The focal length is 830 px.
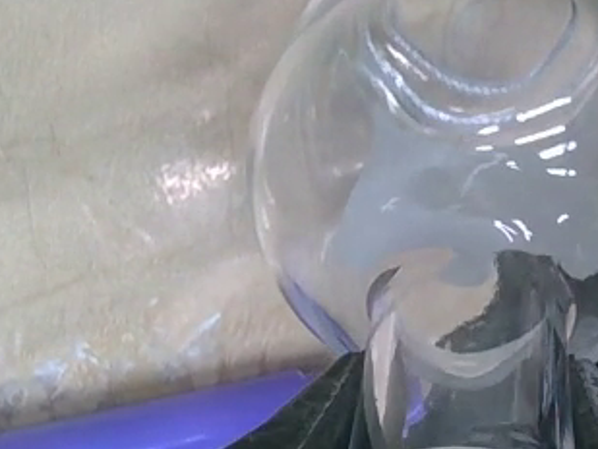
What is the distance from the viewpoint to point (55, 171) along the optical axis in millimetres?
272

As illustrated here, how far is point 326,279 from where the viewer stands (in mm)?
162

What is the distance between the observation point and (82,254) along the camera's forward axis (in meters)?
0.281

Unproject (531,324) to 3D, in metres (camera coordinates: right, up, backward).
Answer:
(0.043, -0.018, -0.149)

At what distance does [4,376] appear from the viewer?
0.930 ft

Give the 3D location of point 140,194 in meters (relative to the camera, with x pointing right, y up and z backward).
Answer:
(-0.047, 0.009, -0.281)

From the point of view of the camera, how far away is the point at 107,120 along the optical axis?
272mm

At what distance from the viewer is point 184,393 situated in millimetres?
288

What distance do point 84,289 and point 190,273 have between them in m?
0.032

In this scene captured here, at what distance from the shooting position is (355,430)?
12.0cm

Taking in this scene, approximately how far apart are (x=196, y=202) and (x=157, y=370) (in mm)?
59

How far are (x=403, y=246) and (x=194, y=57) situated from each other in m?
0.135

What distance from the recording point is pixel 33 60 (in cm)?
26.2

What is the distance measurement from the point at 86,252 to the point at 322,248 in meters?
0.136

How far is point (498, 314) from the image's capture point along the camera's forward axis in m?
0.152

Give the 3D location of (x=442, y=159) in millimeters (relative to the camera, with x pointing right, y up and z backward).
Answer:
(29, 13, -167)

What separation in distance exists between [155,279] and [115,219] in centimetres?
2.4
